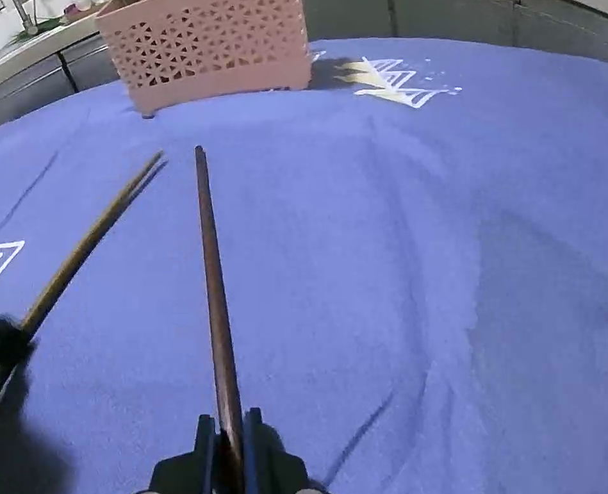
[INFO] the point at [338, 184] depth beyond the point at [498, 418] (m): 0.092
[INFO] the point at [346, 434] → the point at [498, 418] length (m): 0.052
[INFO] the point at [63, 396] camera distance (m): 0.133
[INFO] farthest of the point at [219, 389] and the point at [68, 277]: point at [68, 277]
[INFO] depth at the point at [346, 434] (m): 0.114
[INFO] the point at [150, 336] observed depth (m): 0.149
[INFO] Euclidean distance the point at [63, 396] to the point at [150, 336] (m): 0.047
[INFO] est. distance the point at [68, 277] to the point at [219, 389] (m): 0.115
